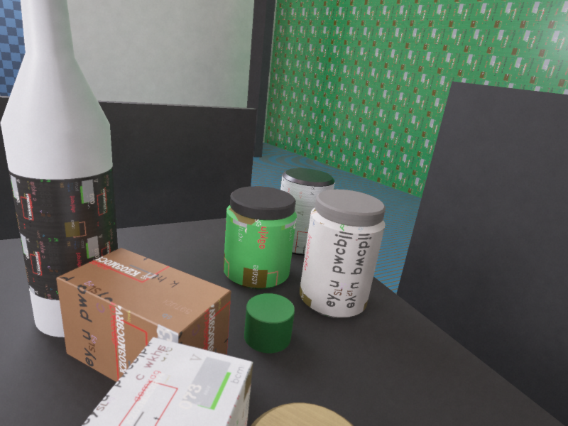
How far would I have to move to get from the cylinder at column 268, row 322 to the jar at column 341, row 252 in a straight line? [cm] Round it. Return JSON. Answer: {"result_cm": 10}
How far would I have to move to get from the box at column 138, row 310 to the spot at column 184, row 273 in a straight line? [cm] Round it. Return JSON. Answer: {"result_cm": 6}
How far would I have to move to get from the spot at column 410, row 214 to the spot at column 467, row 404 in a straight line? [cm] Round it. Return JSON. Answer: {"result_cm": 247}
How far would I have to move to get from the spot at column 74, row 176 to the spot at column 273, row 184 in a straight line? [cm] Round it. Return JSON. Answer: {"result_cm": 266}
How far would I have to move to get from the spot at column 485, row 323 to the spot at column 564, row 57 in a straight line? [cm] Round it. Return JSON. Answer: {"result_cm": 224}
